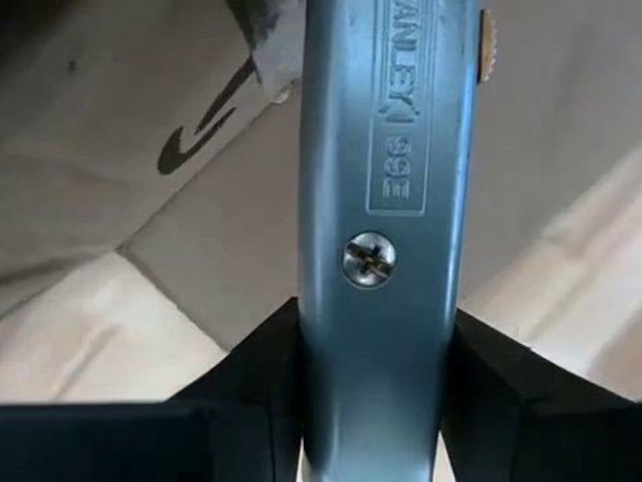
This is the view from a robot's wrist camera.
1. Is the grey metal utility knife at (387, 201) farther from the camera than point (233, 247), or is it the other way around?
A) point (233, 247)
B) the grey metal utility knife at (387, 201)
A
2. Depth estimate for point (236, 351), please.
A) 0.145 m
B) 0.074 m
B
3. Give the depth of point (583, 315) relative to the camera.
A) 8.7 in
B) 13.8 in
A
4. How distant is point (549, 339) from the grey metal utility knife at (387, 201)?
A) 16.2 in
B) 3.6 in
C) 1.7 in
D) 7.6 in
D
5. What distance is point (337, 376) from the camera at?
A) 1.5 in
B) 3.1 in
B
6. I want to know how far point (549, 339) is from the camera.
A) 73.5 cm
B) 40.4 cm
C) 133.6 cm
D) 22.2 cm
D
